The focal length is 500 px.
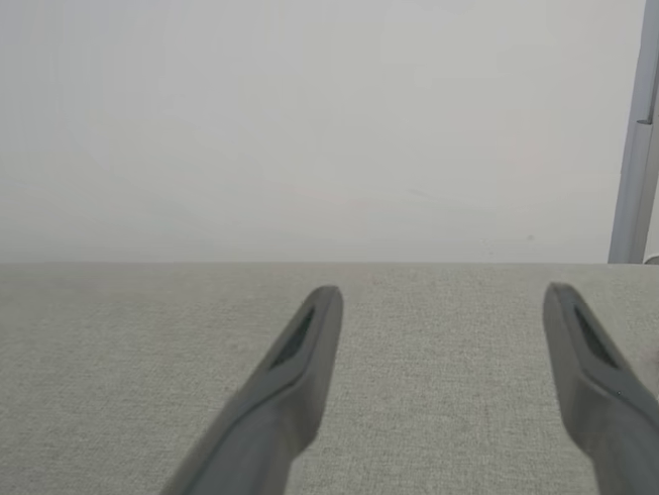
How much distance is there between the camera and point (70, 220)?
0.720 m

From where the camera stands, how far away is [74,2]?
61.3 cm

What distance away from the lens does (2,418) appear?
1.070 feet

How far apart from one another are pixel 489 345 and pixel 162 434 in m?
0.202

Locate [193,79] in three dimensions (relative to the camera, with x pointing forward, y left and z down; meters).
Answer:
(0.618, 0.152, -0.193)

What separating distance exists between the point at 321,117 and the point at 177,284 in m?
0.260

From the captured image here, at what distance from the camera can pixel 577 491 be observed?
0.220m

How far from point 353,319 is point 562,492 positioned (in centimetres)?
18.9

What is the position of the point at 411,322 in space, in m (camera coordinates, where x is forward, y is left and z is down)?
(0.361, -0.059, 0.055)

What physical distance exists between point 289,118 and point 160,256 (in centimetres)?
25.7

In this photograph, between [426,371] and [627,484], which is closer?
[627,484]

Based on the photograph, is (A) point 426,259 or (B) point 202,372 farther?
(A) point 426,259

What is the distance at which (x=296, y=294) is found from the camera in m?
0.422

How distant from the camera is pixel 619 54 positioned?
1.679ft

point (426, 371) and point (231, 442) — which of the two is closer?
point (231, 442)

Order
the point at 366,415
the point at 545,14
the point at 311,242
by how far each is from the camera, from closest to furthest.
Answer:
the point at 366,415, the point at 545,14, the point at 311,242

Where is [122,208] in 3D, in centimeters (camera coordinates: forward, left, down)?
(69.9, 25.6, -4.9)

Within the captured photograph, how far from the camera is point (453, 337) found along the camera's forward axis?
0.338m

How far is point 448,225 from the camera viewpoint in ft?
2.040

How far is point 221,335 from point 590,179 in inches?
18.05

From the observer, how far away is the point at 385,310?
0.382 meters

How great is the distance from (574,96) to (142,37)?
49.4 centimetres

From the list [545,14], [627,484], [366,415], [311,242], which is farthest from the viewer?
[311,242]
